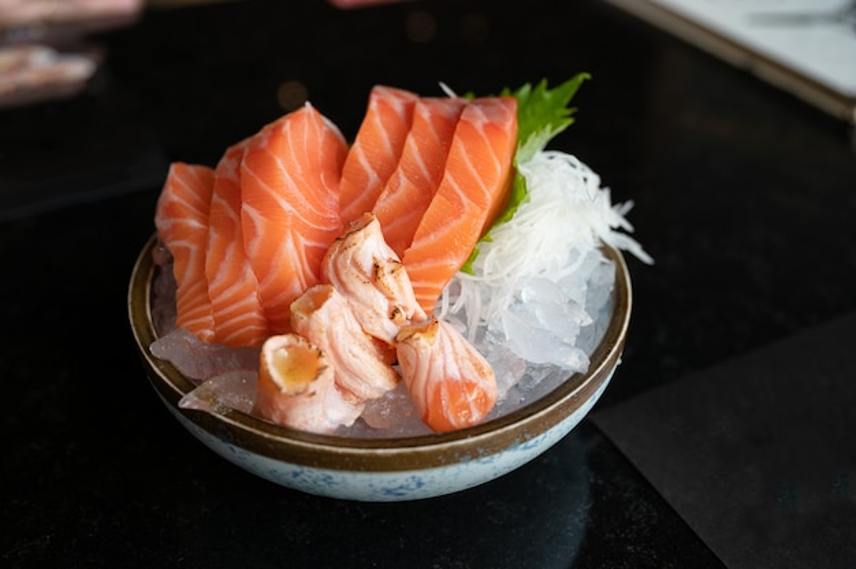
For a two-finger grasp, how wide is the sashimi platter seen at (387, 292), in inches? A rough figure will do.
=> 6 inches
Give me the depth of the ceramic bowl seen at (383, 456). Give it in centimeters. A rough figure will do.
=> About 34 centimeters from the camera.
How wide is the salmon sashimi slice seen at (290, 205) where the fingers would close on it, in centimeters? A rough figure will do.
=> That'd be about 3 centimeters.
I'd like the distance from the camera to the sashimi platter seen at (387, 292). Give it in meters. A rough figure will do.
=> The depth is 0.36 meters.
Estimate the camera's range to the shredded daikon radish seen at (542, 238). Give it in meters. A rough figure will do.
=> Its depth is about 0.40 meters.
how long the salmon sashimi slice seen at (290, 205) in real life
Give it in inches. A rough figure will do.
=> My estimate is 3 inches.
